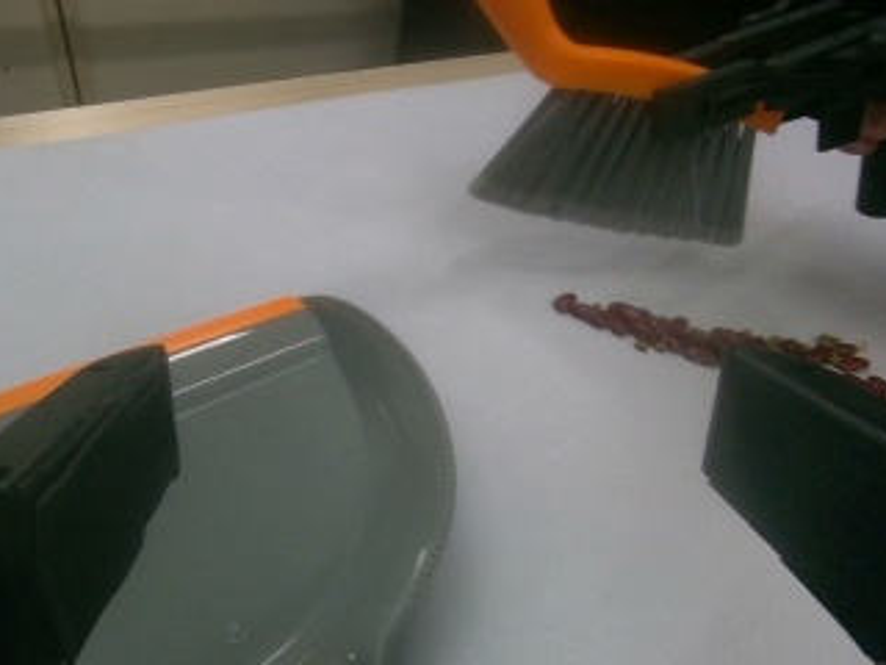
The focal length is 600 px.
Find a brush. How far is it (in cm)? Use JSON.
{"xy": [627, 159], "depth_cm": 27.3}
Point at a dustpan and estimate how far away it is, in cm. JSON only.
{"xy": [278, 574], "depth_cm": 16.9}
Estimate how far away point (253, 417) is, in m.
0.209
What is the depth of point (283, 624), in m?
0.159
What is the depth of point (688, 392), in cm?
24.8
